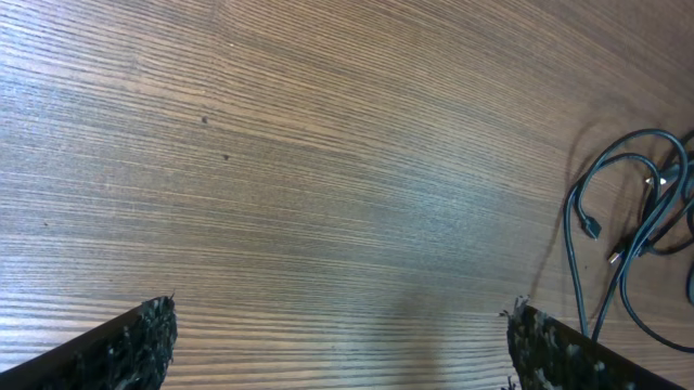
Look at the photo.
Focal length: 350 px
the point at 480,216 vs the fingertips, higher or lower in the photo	Higher.
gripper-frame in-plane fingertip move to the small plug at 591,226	Right 251 mm, down 114 mm.
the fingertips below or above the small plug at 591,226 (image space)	Below.
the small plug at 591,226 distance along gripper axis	238 mm.
